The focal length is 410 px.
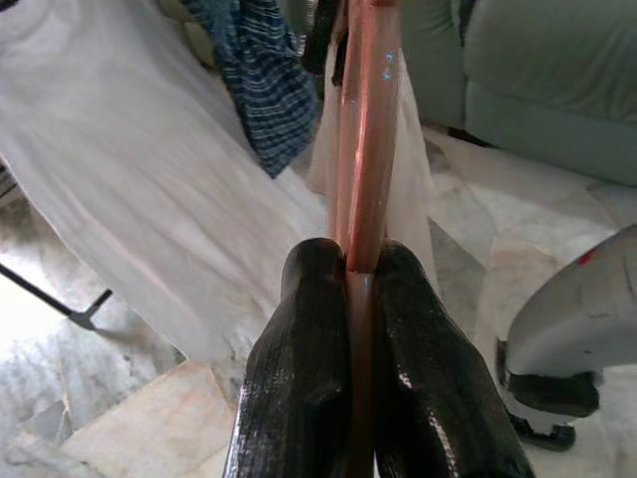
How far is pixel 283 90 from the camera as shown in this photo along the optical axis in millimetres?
519

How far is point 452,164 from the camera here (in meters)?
1.06

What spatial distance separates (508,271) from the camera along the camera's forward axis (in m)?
0.88

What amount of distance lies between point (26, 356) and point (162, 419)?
414 millimetres

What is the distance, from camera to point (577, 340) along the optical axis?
332 millimetres

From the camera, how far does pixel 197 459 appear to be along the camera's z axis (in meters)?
0.78

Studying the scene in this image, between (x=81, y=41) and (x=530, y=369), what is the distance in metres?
0.52

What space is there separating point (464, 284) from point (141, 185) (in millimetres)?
705

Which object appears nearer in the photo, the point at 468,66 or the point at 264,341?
the point at 264,341

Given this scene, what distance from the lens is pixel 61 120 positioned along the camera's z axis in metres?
0.33

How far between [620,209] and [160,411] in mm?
1096

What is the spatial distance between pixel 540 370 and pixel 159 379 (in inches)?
30.27

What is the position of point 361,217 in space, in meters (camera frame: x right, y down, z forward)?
(0.008, -0.004, 0.076)

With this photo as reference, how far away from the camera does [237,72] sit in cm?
48.7

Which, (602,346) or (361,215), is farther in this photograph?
(602,346)

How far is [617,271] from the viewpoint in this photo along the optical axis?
0.944 feet

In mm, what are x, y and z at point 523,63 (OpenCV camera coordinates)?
(407, -354, 812)

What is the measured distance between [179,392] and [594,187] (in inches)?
41.21

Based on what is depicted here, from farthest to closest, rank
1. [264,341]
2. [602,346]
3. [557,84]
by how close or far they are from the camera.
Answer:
1. [557,84]
2. [602,346]
3. [264,341]

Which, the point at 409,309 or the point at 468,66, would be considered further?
the point at 468,66

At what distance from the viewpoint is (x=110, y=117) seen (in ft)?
1.21

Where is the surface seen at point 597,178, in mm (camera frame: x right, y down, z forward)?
(648, -141, 944)

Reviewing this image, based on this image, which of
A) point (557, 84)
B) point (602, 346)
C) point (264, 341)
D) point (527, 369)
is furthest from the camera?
point (557, 84)
